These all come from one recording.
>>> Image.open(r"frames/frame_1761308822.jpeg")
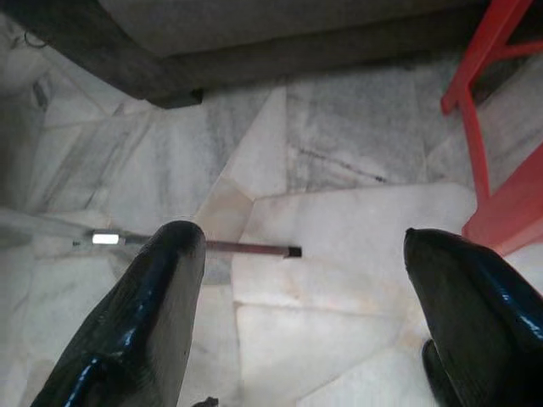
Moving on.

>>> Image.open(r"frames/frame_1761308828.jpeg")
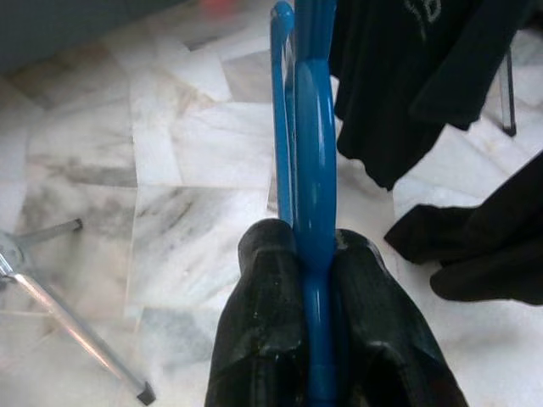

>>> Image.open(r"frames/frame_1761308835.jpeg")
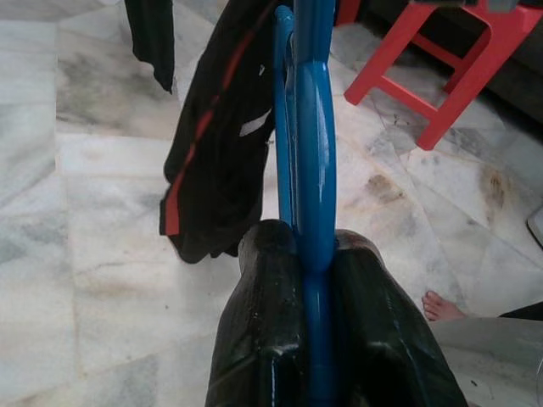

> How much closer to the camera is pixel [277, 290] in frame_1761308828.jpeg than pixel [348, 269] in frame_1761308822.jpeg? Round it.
24 in
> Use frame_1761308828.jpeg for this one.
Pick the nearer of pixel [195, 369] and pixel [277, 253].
Pixel [277, 253]
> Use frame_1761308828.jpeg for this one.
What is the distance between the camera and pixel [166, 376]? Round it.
26 in
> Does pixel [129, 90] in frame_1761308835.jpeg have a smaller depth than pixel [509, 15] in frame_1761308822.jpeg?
Nope
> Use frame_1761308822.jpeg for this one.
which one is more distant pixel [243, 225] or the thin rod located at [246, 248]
Pixel [243, 225]
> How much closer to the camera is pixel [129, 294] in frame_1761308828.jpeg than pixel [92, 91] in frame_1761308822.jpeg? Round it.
11 in
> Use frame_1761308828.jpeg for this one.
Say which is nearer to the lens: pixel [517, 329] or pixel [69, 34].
Pixel [517, 329]
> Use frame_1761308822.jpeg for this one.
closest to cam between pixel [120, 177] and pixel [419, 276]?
Pixel [419, 276]
